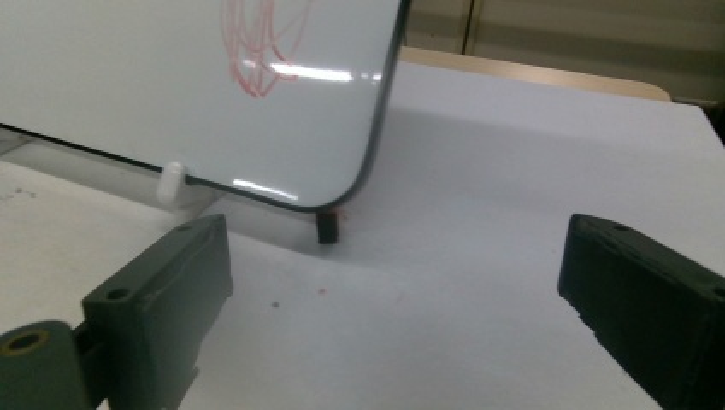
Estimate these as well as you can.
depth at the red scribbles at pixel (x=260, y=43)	18.5 centimetres
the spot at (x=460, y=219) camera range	21.4 centimetres
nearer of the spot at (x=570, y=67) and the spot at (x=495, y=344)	the spot at (x=495, y=344)
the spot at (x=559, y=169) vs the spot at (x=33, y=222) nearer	the spot at (x=33, y=222)
